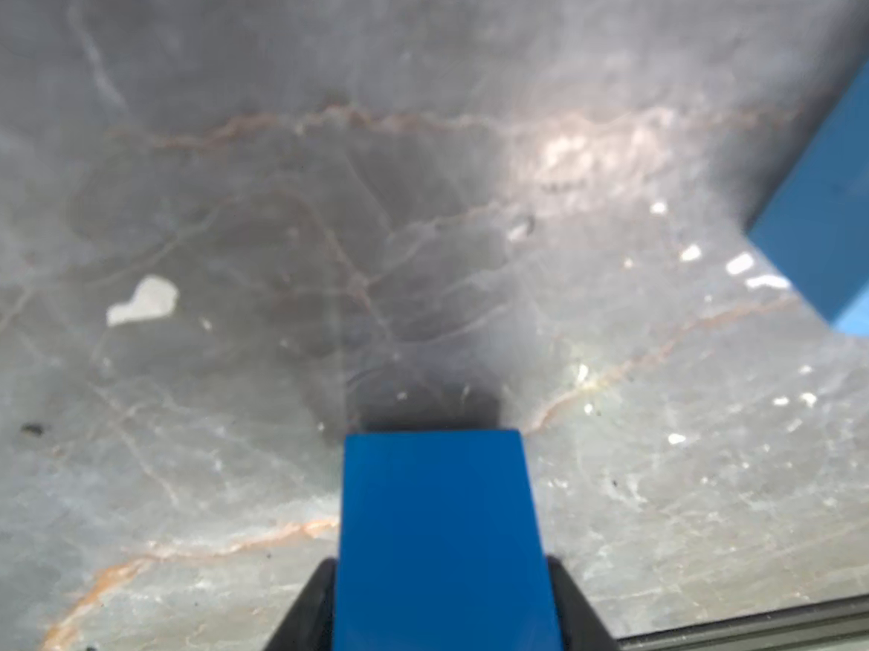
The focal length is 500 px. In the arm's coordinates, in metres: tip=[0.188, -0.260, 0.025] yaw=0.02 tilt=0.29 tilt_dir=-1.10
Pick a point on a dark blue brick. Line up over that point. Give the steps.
Dark blue brick: pixel (434, 501)
Going straight down, the gripper lands at: (424, 488)
Error right in the image ≈ 0.000 m
Error up in the image ≈ 0.023 m, after correcting for the viewing angle (in raw pixels, the point is below the landing spot)
Image right, in the arm's axes = (cos(yaw), sin(yaw)) = (cos(0.02), sin(0.02)) = (1.000, 0.020)
Image up, in the arm's axes = (-sin(yaw), cos(yaw)) = (-0.020, 1.000)
Move = error right × image right + error up × image up = 0.000 × (1.000, 0.020) + 0.023 × (-0.020, 1.000) = (0.000, 0.023) m
New position = tip + move = (0.188, -0.260) + (0.000, 0.023) = (0.188, -0.237) m
Distance to move = √(0.000² + 0.023²) = 0.023 m
Lined up before moving (within 0.02 m)? 0.023 ≥ 0.02, so no
